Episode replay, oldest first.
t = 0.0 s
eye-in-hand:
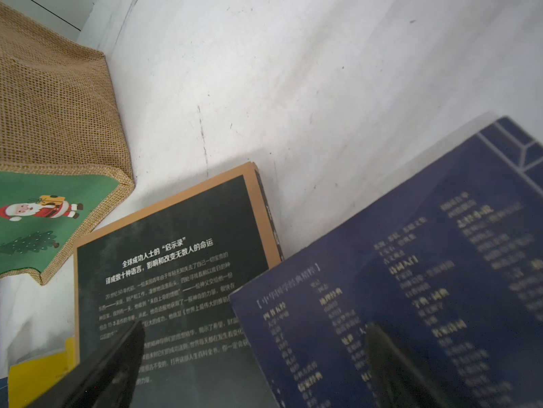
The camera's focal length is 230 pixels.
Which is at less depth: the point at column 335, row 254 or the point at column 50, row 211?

The point at column 335, row 254

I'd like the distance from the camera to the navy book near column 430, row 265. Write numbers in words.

Eighty-seven millimetres

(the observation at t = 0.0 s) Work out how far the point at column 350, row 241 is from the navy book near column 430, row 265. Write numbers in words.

Twenty-eight millimetres

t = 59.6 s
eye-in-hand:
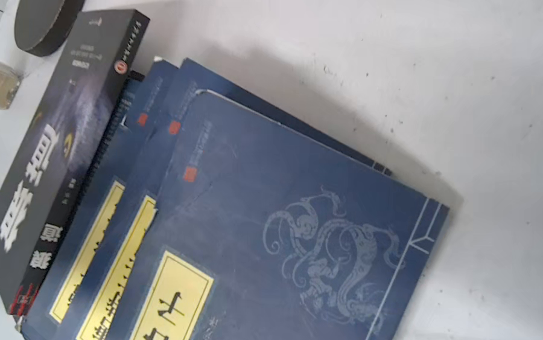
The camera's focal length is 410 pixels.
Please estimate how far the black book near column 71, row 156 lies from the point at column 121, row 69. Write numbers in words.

Sixty-five millimetres

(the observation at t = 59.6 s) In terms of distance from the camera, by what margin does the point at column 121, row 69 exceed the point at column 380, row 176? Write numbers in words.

Ninety-eight millimetres

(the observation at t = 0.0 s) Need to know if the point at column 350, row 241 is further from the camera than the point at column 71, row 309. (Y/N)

N

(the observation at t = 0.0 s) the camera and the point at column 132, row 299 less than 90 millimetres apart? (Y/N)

N

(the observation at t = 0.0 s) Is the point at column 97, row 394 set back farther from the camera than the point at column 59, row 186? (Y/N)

N

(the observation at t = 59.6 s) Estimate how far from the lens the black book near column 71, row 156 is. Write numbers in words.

Two hundred eighty-one millimetres

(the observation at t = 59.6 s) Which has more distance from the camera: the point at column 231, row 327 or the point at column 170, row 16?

The point at column 170, row 16

